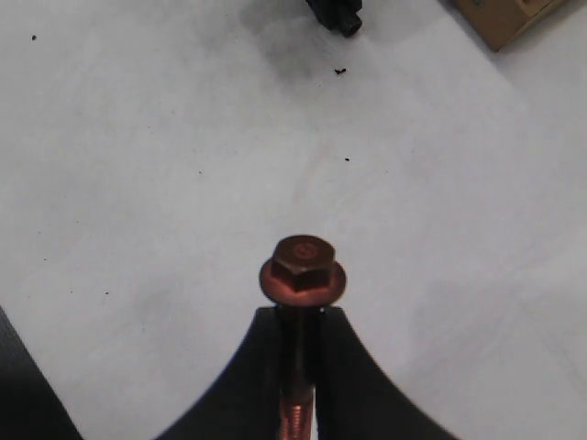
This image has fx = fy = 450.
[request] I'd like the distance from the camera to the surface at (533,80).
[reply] About 0.387 m
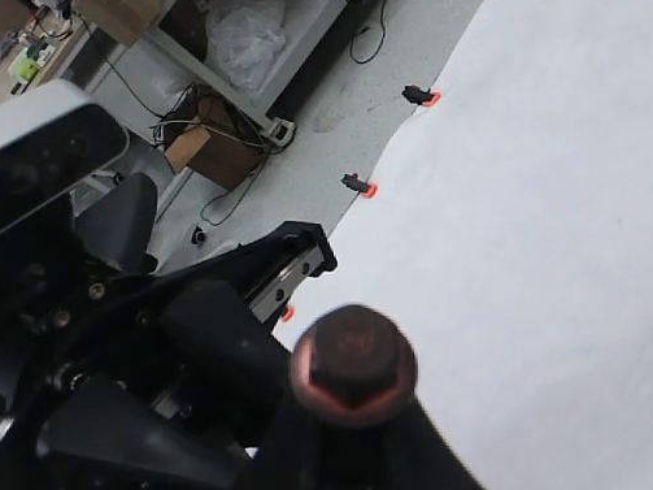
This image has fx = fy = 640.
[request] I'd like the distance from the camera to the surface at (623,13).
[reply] About 0.597 m
